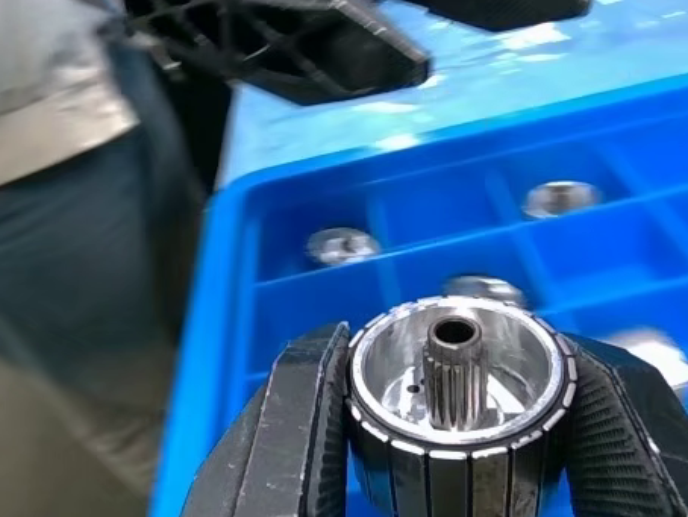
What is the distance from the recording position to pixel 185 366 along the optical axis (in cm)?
18.4

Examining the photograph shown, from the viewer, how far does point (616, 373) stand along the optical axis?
7.4 centimetres

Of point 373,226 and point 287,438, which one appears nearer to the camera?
point 287,438

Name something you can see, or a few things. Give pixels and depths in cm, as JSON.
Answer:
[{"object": "metal roller", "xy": [458, 411], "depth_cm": 8.1}]

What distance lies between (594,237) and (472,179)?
59 mm

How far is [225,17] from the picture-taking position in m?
0.113

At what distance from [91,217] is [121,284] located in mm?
84

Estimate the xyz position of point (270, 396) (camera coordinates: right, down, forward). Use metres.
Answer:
(-0.009, 0.017, 0.075)

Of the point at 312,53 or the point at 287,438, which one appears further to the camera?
the point at 312,53

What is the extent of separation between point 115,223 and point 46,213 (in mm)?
73

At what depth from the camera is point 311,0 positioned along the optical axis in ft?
0.330

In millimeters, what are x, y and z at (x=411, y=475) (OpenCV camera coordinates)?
(9, 29, 76)

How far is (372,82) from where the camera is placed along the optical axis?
0.101m

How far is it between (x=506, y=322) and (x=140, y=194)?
1.993ft

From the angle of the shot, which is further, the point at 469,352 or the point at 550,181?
the point at 550,181

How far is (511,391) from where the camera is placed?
0.282 ft

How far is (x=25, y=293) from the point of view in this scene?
580mm

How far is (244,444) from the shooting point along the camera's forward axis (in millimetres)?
68
